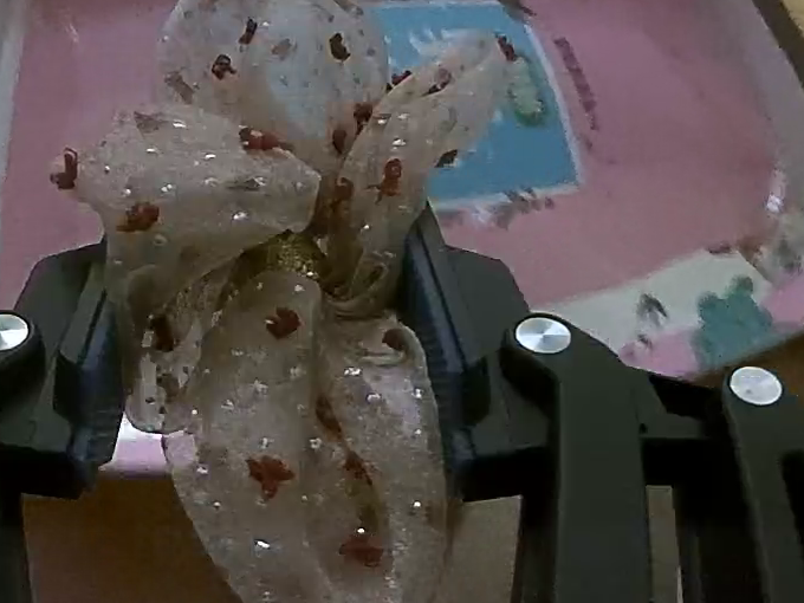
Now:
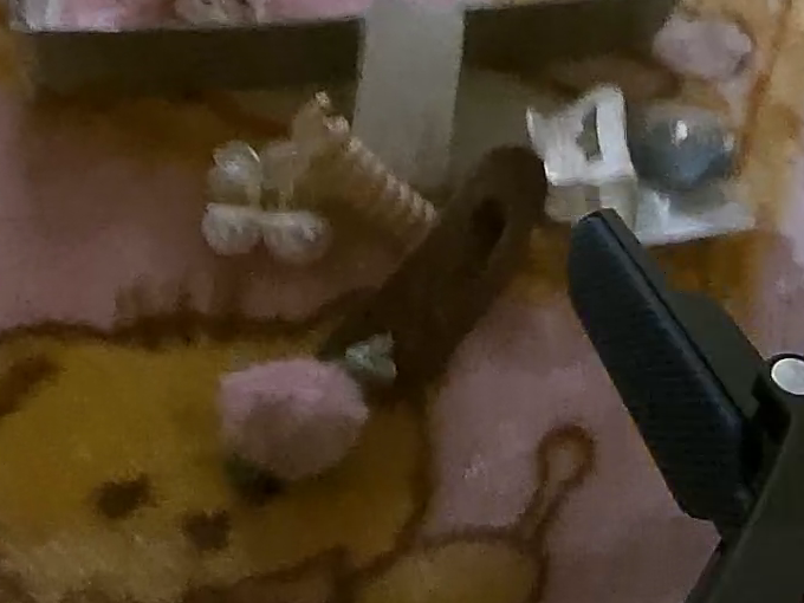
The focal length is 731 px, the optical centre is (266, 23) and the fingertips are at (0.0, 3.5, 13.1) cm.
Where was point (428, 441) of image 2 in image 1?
out of view
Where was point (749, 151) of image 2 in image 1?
out of view
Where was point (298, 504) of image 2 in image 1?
out of view
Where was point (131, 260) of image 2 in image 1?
out of view
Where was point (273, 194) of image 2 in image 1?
out of view
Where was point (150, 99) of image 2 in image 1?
[128, 500]
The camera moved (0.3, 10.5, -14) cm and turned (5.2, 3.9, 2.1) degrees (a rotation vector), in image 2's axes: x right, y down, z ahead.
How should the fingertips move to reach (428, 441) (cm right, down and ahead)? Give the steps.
In image 1: out of view, so can't triangulate
Depth ≈ 18.6 cm
Right of the camera ≈ 4.8 cm
Down from the camera ≈ 12.3 cm
From the fingertips = (right, down, depth) - fingertips = (4.8, 12.3, 18.6) - (0.0, 3.5, 13.1) = (4.8, 8.8, 5.5) cm
Between the fingers? no
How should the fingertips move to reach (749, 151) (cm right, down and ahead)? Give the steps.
In image 1: out of view, so can't triangulate
Depth ≈ 27.8 cm
Right of the camera ≈ 22.1 cm
Down from the camera ≈ 5.9 cm
From the fingertips = (right, down, depth) - fingertips = (22.1, 5.9, 27.8) - (0.0, 3.5, 13.1) = (22.1, 2.4, 14.7) cm
Between the fingers? no
